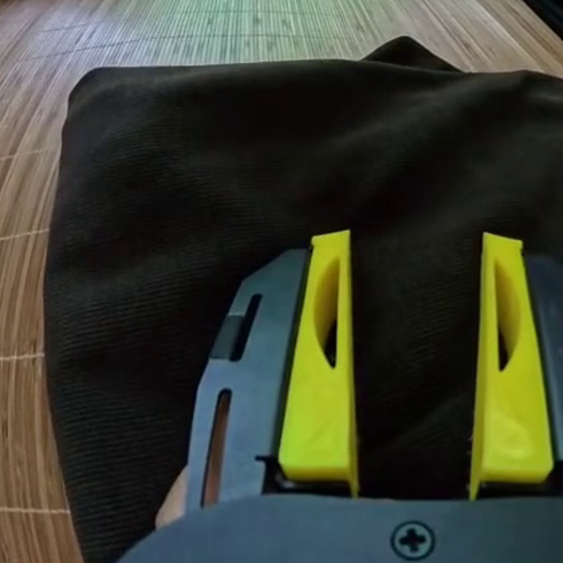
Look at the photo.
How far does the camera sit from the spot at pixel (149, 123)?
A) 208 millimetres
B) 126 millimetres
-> A)
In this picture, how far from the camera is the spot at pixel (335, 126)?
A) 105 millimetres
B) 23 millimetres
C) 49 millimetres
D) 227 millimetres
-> D)
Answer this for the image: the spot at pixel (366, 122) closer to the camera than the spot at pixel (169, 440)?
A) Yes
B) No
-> B)
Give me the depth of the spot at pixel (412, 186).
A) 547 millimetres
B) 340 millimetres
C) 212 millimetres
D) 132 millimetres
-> C)
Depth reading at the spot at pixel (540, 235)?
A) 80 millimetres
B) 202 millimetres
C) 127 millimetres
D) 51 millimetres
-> B)
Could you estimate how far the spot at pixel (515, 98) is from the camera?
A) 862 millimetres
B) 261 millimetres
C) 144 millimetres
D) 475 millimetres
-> B)
